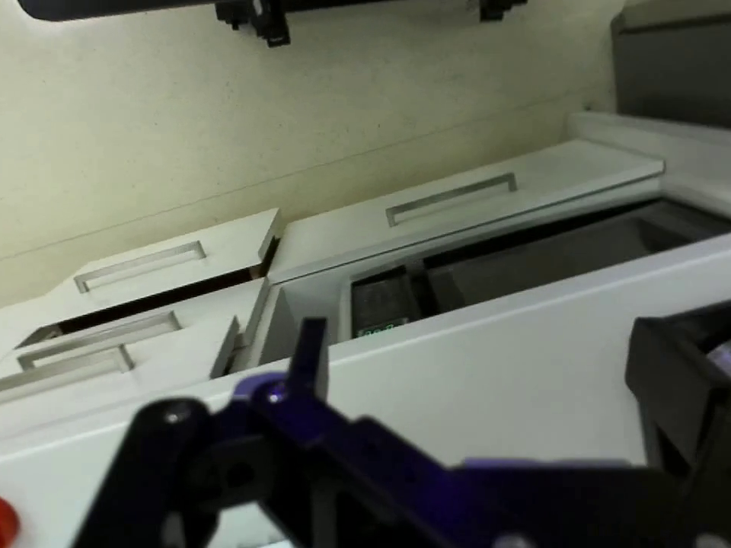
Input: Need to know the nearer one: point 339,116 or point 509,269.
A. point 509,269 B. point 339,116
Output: A
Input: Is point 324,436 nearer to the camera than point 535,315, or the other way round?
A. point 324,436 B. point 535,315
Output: A
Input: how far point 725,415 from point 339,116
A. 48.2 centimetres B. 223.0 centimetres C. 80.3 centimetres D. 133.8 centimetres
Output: D
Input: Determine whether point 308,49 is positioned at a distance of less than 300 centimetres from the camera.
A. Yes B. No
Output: A
